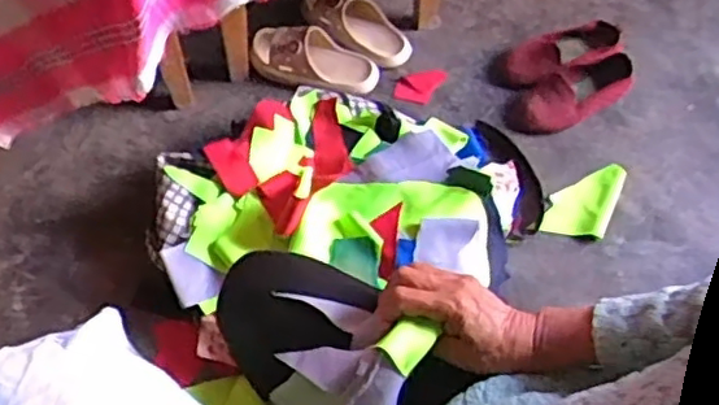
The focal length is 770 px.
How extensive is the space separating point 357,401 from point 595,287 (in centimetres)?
62.7

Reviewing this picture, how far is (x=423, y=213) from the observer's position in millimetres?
1049

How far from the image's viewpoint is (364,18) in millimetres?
1304

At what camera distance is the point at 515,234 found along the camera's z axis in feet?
3.653

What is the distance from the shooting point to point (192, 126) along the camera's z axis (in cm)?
123.1

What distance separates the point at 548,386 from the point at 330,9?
0.906 m

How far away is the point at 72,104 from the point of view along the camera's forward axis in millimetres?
1086

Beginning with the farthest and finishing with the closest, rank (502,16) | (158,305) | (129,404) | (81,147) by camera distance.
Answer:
(502,16)
(81,147)
(158,305)
(129,404)

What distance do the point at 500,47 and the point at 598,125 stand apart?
0.743ft

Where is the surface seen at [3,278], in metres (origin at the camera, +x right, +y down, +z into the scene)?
(-0.505, 0.108, 1.086)

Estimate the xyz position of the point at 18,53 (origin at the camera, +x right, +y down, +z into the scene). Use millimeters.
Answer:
(-452, -197, 1018)

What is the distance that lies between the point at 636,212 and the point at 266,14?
2.233 feet

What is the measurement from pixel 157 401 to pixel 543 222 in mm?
717

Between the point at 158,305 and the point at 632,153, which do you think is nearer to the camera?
the point at 158,305

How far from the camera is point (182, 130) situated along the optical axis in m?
1.226

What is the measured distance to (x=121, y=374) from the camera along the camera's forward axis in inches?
23.77

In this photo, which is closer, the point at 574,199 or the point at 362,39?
the point at 574,199

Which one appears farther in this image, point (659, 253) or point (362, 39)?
point (362, 39)

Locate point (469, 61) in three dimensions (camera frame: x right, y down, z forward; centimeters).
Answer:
(18.7, -24.1, 131.0)

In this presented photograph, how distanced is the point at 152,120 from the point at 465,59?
0.532 meters

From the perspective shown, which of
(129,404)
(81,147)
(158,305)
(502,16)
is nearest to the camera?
(129,404)

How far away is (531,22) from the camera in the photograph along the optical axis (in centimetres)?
134.9

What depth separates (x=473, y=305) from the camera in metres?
0.572
